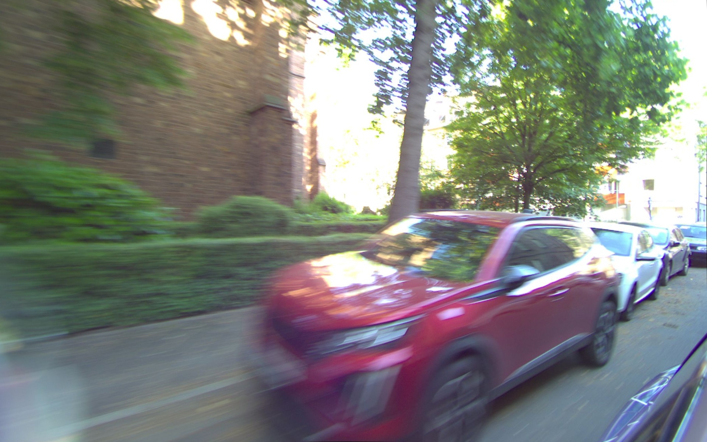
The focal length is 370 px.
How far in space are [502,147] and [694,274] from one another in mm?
8069

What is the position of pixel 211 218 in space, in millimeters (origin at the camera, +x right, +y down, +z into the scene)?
(-2498, 33, 6636)

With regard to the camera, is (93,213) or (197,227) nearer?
(93,213)

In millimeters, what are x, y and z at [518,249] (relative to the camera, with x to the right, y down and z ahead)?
(1584, 292, 3414)

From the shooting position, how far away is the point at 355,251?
3782 millimetres

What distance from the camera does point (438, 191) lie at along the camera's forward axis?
62.3 feet

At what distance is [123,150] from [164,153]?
1103mm

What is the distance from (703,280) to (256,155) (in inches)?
528

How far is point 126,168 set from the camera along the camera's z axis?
10978mm

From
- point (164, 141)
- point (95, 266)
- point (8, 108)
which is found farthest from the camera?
point (164, 141)

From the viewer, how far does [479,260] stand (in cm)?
484

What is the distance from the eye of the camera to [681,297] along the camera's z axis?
289 inches

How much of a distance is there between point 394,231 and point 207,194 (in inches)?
409

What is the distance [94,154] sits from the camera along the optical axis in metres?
10.5

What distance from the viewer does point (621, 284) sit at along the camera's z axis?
5.46 metres

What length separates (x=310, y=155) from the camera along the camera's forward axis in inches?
1055

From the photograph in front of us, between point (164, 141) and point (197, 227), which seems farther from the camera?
point (164, 141)

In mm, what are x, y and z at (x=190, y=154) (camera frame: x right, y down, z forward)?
(-5284, -1993, 12174)

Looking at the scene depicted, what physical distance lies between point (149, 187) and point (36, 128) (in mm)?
7028

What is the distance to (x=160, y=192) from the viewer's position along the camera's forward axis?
1157 centimetres

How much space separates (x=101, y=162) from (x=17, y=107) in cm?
216

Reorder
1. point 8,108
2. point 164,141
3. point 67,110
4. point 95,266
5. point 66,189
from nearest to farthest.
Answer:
point 95,266 → point 66,189 → point 67,110 → point 8,108 → point 164,141

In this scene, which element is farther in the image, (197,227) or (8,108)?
(8,108)
